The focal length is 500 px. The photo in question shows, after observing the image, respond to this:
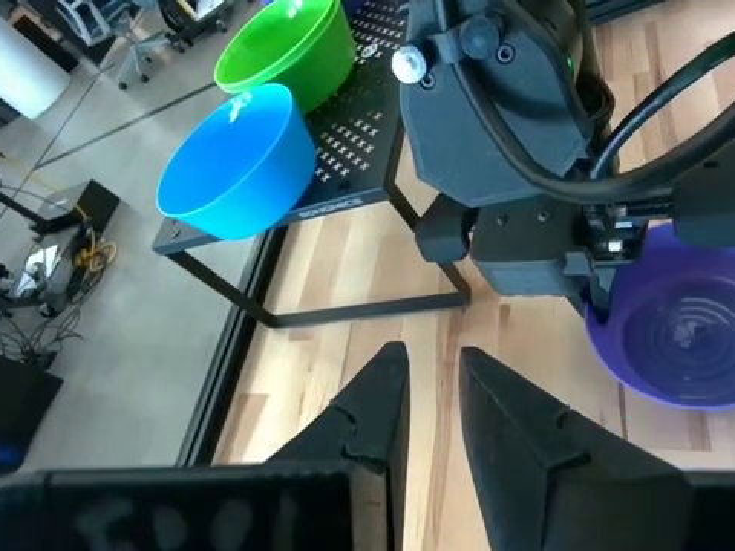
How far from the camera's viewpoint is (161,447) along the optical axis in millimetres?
1851

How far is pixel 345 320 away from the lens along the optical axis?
477 millimetres

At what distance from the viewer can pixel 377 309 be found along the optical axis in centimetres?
45.9

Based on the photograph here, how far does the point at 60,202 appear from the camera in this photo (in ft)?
10.725

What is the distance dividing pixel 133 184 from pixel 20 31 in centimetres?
277.6

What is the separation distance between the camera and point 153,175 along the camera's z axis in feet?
10.844

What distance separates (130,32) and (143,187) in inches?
83.47

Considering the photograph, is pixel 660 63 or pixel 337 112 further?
pixel 660 63

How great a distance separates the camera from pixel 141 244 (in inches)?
112.73

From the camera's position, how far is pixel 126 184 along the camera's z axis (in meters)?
3.463

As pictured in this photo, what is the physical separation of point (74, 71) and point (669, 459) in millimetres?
6630

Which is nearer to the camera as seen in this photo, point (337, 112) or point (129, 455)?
point (337, 112)

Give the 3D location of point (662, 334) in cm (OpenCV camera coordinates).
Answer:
(18.9, 3.8, 30.7)

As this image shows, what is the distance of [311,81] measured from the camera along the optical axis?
379 millimetres

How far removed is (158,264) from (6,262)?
144.9 cm

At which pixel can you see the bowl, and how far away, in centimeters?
(709, 328), 29.3 centimeters

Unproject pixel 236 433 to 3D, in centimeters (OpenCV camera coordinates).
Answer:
(-12.3, 15.0, 47.3)

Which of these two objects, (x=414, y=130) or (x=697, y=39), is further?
(x=697, y=39)
